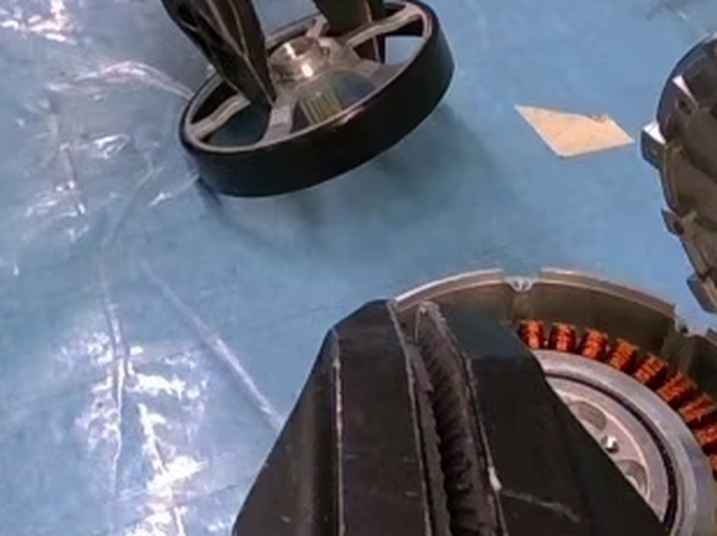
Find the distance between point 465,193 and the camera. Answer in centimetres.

26.4 centimetres or so.

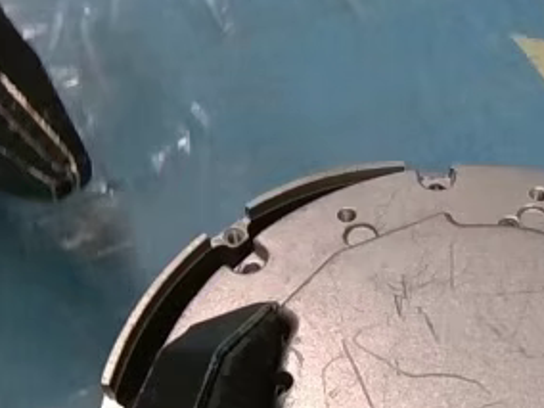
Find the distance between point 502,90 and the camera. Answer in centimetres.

18.1 centimetres or so.

